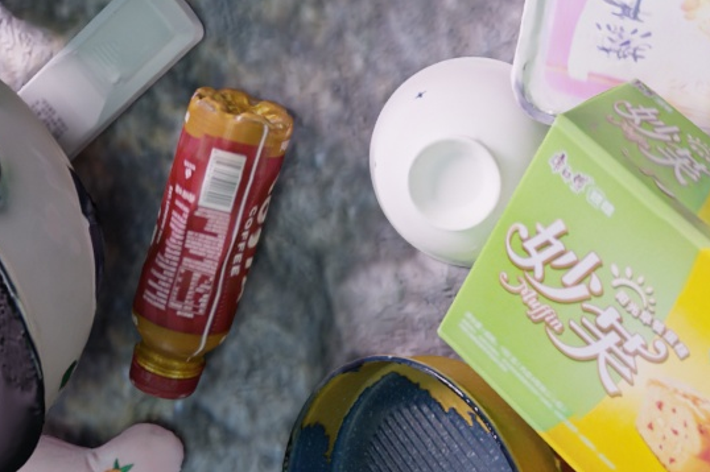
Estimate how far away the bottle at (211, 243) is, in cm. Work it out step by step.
Opposite edges: (248, 95), (155, 397)
Actual size ≈ 17.7 cm
Size in pixels = √((248 − 155)² + (397 − 95)²) = 316 px
Focal length ≈ 1210 px
Distance = focal length × actual size ÷ size in pixels = 1210 × 17.7 ÷ 316 = 67.8 cm
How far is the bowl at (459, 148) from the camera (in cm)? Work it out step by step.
Opposite edges: (506, 63), (406, 241)
Actual size ≈ 10.8 cm
Size in pixels = √((506 − 406)² + (241 − 63)²) = 204 px
Distance = focal length × actual size ÷ size in pixels = 1210 × 10.8 ÷ 204 = 64.1 cm
